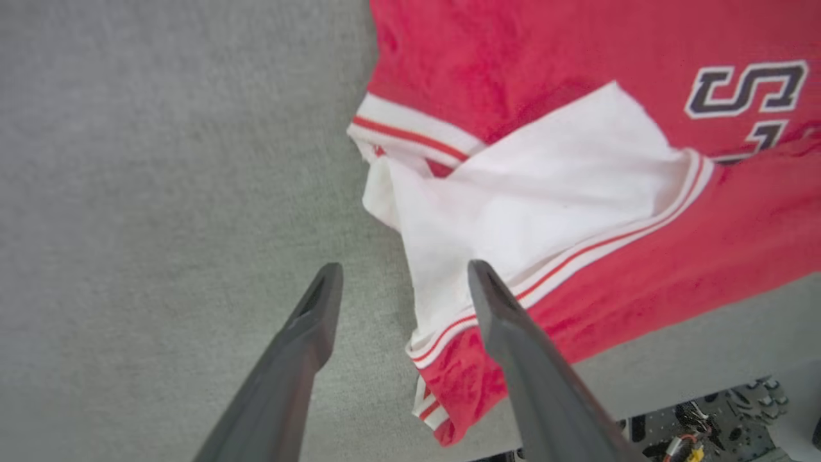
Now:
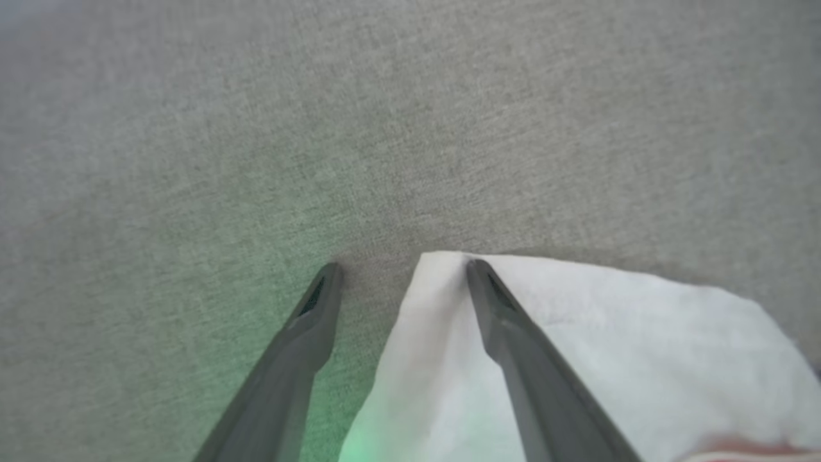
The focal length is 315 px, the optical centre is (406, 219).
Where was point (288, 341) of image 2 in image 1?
on the gripper
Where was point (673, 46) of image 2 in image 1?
out of view
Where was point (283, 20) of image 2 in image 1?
out of view
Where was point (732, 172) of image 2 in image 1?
out of view
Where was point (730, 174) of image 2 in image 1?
out of view
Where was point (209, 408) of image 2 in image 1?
out of view
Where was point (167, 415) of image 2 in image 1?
out of view
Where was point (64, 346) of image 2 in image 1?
out of view
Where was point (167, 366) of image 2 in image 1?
out of view
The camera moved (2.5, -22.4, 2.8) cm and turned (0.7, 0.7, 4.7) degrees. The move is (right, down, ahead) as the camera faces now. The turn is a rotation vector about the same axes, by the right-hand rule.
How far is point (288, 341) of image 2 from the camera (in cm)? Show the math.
Match in image 1: it moves with the camera, so can't triangulate
Estimated depth ≈ 6.9 cm
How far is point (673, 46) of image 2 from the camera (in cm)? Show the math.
Match in image 1: out of view, so can't triangulate
Estimated depth ≈ 10.4 cm
